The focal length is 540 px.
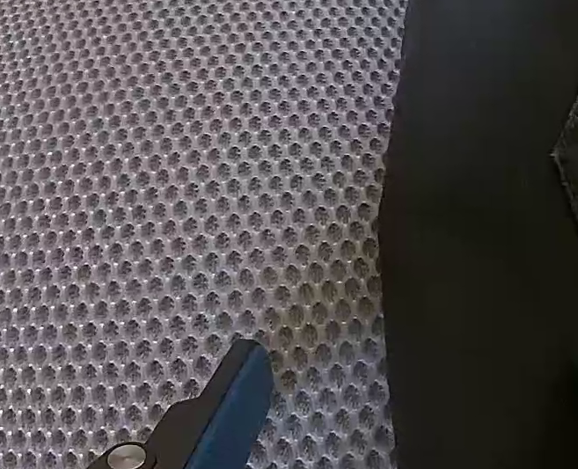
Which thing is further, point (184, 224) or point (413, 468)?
point (184, 224)

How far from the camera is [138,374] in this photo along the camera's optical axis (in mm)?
126

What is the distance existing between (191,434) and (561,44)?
13.1 cm

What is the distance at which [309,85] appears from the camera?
0.163 metres

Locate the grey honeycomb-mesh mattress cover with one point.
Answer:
[70,138]

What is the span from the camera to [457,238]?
0.117 meters

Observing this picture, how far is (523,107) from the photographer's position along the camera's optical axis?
124 millimetres

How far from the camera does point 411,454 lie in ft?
0.350

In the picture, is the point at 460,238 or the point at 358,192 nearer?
the point at 460,238

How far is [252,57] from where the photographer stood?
0.170 m

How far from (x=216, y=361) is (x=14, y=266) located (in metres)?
0.064

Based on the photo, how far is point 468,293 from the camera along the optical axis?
11.2 centimetres

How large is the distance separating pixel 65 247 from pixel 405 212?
91 mm

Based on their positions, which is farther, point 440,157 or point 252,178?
point 252,178

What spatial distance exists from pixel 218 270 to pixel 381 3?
0.377 feet

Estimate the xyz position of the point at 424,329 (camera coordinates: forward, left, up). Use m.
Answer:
(0.113, -0.029, -0.021)

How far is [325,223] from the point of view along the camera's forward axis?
0.466 feet

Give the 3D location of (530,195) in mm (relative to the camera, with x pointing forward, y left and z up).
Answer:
(117, -56, 9)
